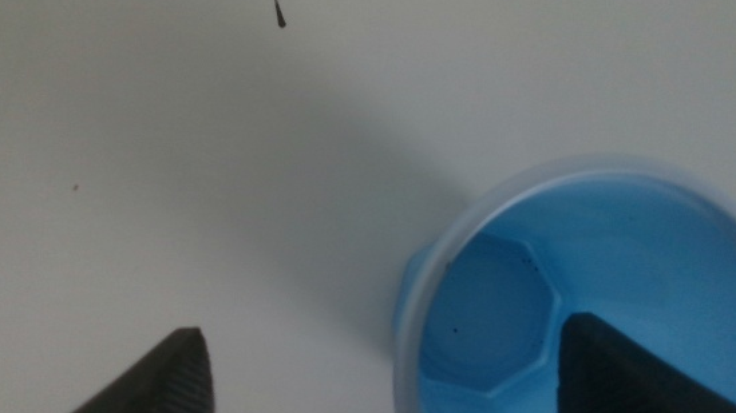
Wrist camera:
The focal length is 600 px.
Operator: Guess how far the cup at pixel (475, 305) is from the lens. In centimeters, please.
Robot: 17.9
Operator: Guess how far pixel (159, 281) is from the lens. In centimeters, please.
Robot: 17.0
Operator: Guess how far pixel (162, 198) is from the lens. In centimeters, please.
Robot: 17.2
